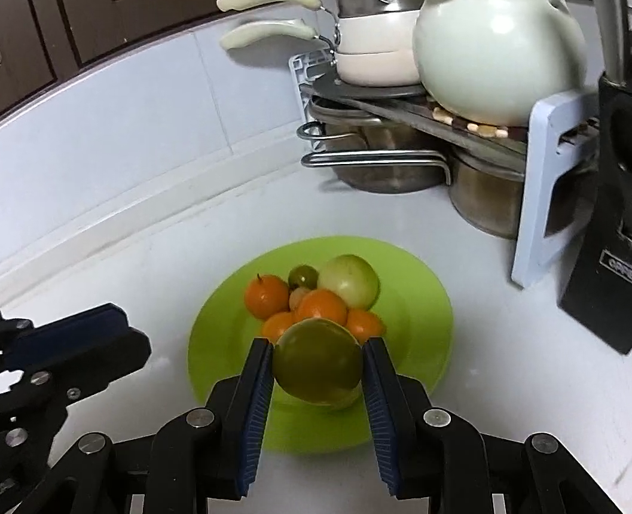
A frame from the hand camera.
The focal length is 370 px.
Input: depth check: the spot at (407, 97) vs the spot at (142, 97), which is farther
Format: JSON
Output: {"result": "spot at (142, 97)"}
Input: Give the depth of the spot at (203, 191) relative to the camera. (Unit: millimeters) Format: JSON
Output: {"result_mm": 536}
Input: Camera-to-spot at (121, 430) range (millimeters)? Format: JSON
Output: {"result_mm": 261}
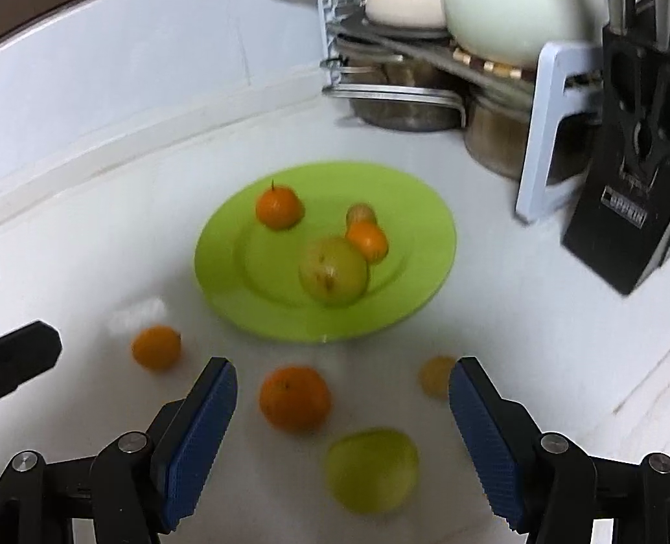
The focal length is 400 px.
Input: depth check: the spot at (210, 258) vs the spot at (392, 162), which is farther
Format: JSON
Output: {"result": "spot at (392, 162)"}
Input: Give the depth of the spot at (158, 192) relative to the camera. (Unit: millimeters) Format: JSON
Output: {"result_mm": 447}
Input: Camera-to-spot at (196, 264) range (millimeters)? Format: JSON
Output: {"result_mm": 320}
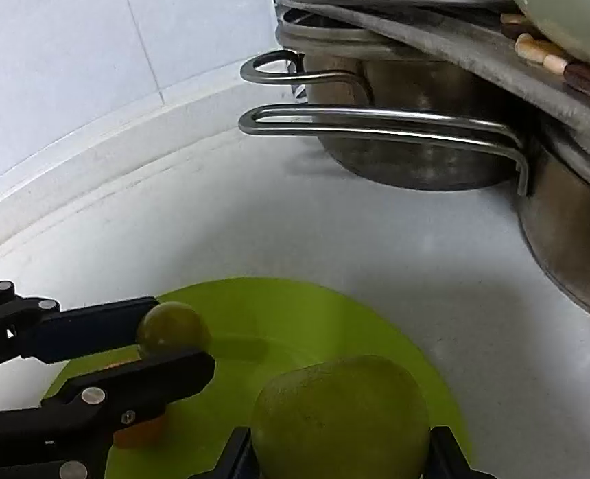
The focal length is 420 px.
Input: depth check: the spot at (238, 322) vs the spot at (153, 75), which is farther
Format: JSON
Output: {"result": "spot at (153, 75)"}
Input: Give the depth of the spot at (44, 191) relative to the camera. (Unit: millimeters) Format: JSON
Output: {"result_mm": 375}
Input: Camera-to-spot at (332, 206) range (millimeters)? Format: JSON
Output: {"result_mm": 287}
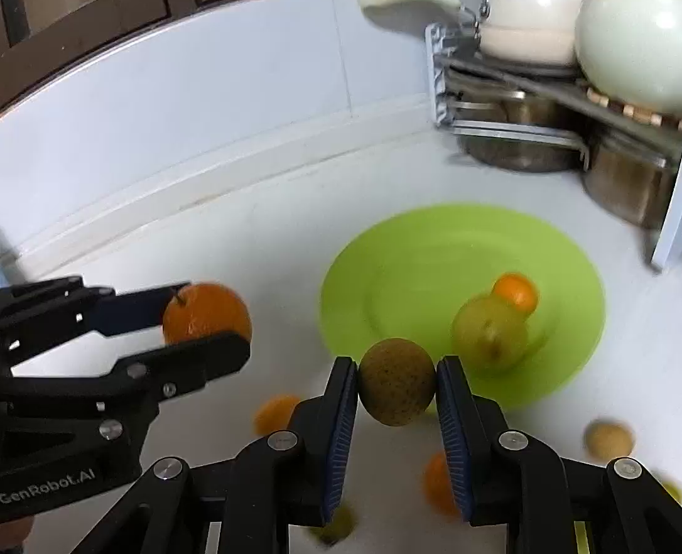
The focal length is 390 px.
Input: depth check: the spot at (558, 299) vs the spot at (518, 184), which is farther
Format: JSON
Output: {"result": "spot at (518, 184)"}
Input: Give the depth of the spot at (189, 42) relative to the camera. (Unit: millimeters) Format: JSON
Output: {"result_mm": 396}
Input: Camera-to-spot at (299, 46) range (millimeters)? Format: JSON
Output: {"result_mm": 443}
